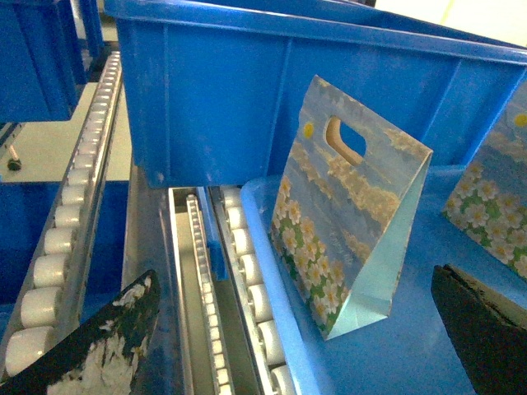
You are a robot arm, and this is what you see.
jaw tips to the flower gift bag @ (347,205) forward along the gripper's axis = 0.106 m
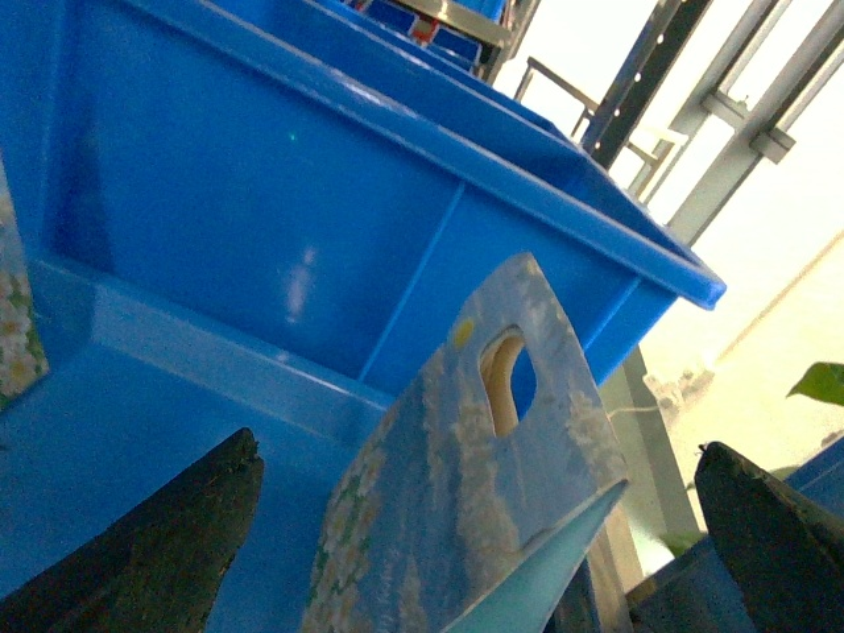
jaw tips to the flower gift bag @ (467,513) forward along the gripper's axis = 0.020 m
